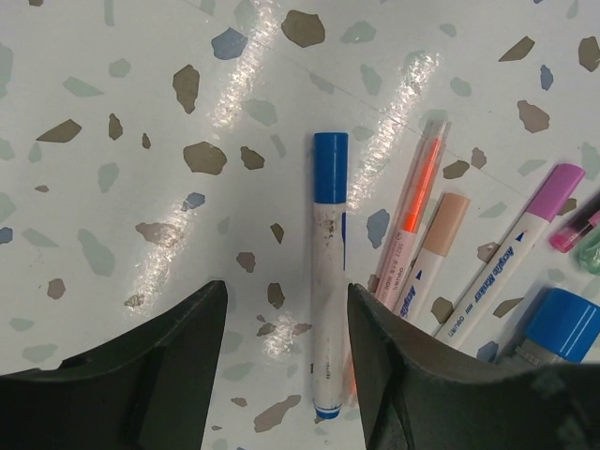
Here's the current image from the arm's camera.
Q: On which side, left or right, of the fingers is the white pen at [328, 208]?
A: right
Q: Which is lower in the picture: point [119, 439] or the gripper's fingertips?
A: point [119, 439]
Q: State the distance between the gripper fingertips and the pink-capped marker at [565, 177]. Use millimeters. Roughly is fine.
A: 150 mm
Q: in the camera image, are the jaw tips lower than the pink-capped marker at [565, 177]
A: yes
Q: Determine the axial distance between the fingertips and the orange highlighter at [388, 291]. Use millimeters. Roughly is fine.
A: 17 mm
